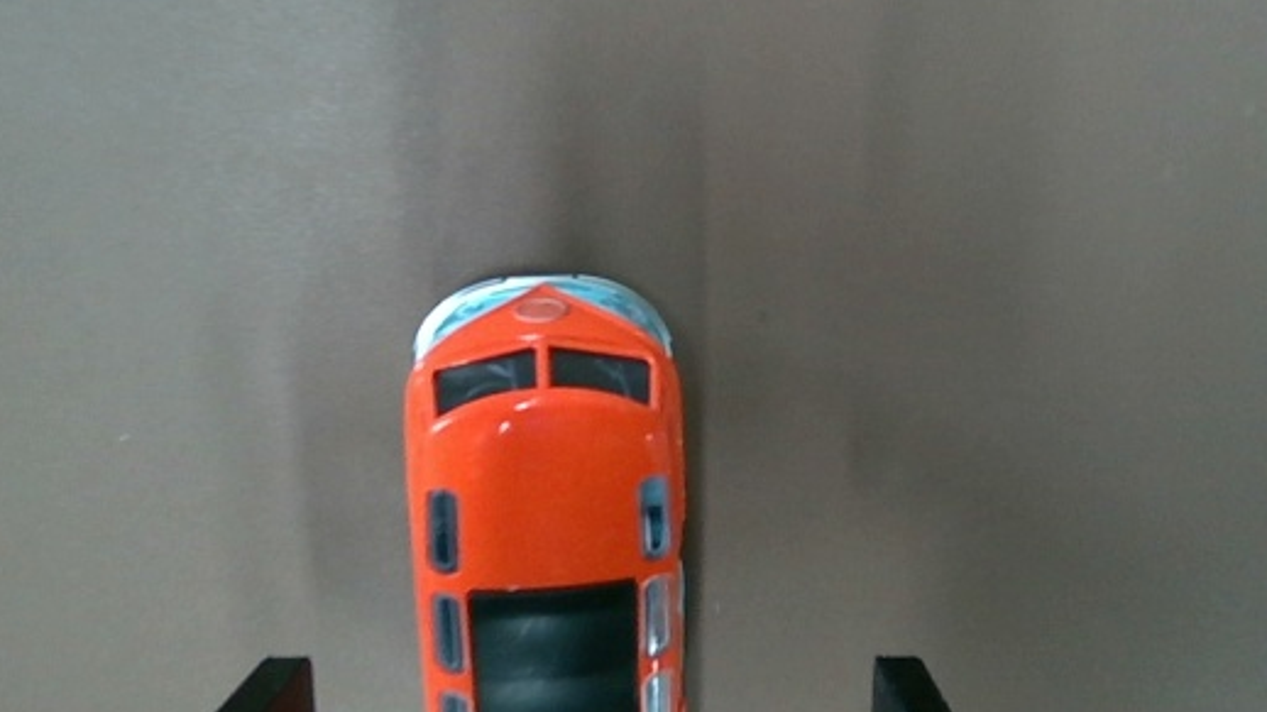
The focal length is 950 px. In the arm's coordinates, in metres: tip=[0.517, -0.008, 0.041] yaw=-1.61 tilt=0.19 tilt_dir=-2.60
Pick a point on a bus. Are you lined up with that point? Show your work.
Bus: pixel (546, 566)
Going straight down, the gripper lands at: (596, 675)
Gap right in the image ≈ -0.008 m
Gap up in the image ≈ 0.024 m
Image right, in the arm's axes = (cos(yaw), sin(yaw)) = (cos(-1.61), sin(-1.61)) = (-0.039, -0.999)
Image up, in the arm's axes = (-sin(yaw), cos(yaw)) = (0.999, -0.039)
Move = gap right × image right + gap up × image up = -0.008 × (-0.039, -0.999) + 0.024 × (0.999, -0.039) = (0.024, 0.007) m
Target = tip + move = (0.517, -0.008) + (0.024, 0.007) = (0.541, -0.001) m
Length of the move = √(0.024² + 0.007²) = 0.025 m
Lined up (within 0.02 m)? 0.025 ≥ 0.02, so no
